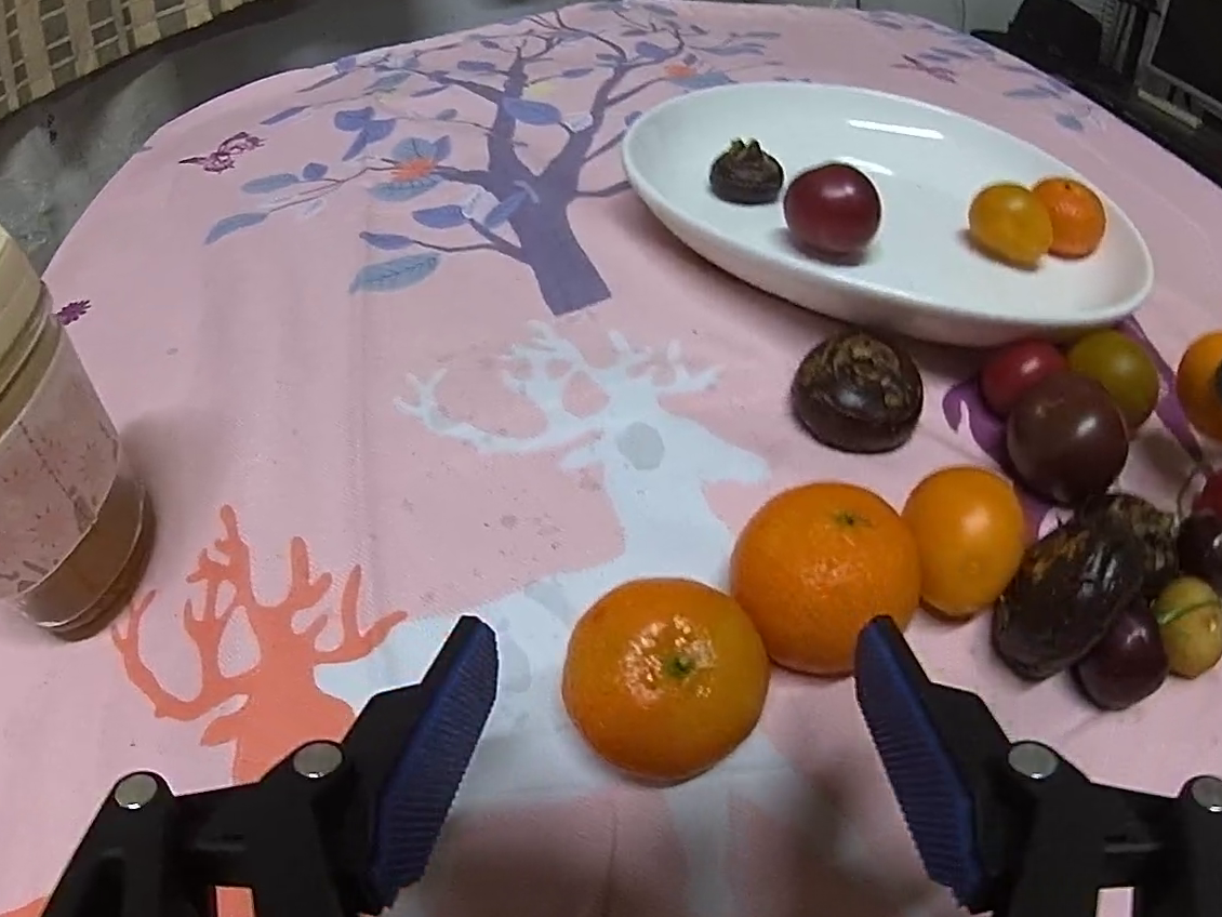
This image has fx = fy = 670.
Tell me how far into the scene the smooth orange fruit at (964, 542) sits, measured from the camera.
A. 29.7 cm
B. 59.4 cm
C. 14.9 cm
C
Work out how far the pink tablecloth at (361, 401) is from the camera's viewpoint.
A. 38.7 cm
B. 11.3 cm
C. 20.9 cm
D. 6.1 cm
C
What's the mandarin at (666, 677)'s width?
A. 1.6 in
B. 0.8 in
A
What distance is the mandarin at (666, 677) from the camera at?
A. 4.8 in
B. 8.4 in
A
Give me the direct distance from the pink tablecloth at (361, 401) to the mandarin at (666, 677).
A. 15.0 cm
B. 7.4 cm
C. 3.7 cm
A
